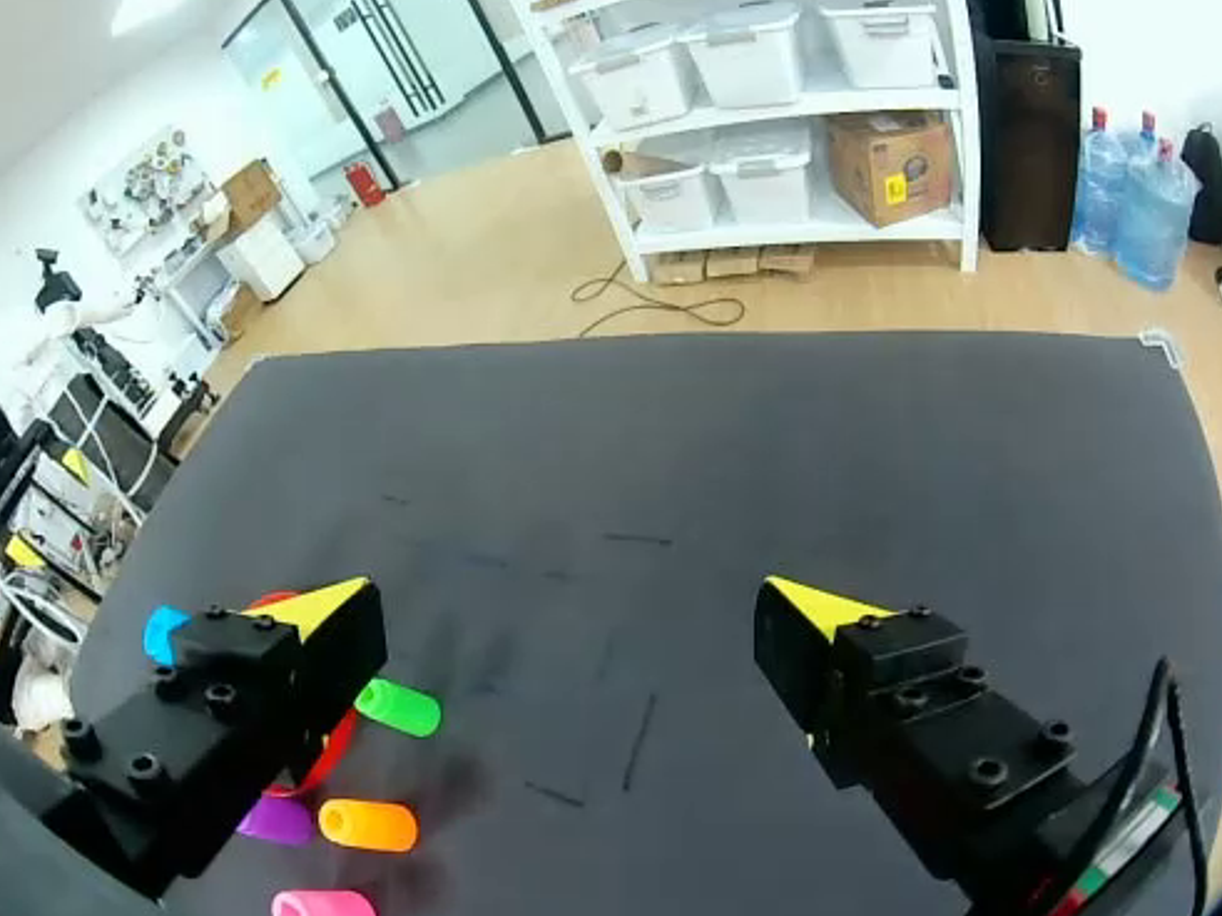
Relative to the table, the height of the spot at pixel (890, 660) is 19.4 centimetres.
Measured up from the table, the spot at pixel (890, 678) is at 19.1 centimetres.
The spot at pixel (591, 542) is 0.0 centimetres above the table.
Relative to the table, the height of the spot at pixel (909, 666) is 19.1 centimetres.
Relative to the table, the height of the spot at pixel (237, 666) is 23.1 centimetres.
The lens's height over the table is 27.7 centimetres.
